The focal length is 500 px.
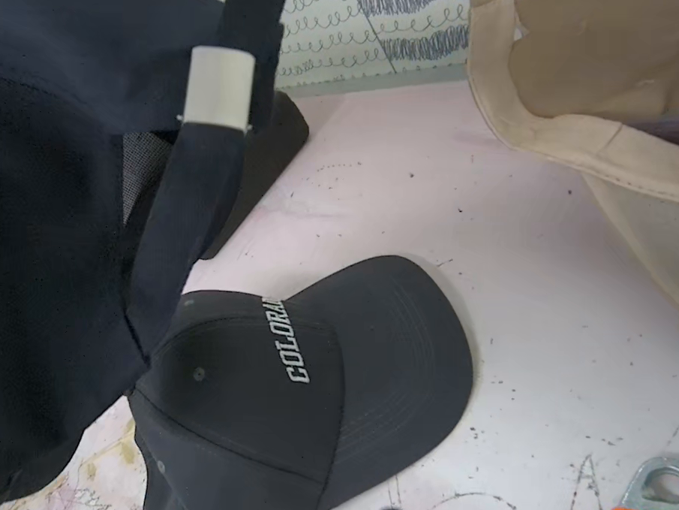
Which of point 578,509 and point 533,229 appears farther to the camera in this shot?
point 533,229

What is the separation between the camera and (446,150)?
47.2 cm

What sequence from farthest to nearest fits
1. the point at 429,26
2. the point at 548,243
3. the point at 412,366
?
the point at 429,26 > the point at 548,243 > the point at 412,366

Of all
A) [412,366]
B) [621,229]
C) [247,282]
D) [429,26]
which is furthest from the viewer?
[429,26]

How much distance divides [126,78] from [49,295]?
7.3 cm

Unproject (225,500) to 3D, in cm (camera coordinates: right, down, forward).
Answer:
(-6.8, 13.6, 29.3)

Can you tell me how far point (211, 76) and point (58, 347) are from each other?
0.318 ft

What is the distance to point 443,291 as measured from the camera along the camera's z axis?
0.393 m

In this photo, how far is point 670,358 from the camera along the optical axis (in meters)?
0.312

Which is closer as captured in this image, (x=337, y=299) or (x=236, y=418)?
(x=236, y=418)

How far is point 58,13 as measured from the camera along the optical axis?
12.2cm

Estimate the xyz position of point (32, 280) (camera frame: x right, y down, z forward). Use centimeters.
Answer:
(-10.1, 0.8, 14.7)

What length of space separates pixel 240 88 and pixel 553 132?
0.253 meters

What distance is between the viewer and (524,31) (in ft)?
1.204

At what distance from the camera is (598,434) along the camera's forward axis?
0.304 metres

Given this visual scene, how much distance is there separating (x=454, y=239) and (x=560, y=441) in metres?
0.150

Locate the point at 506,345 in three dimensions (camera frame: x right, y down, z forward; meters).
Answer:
(0.094, 0.051, 0.352)

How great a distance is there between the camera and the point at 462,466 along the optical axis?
1.052ft

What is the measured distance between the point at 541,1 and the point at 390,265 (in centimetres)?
18.1

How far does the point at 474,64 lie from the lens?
0.362m

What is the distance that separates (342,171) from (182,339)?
0.870ft

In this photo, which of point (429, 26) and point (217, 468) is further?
point (429, 26)

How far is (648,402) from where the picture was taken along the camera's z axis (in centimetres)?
30.4
